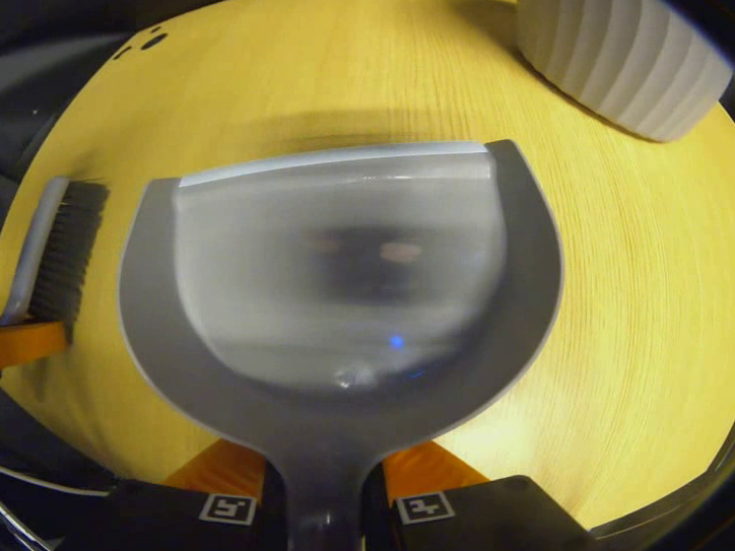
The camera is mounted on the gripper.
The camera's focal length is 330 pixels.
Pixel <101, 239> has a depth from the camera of 20.6 centimetres.
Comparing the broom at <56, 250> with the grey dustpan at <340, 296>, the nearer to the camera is the grey dustpan.
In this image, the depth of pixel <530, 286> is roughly 13.2 centimetres.
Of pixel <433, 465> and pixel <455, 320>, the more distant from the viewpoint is pixel <455, 320>.
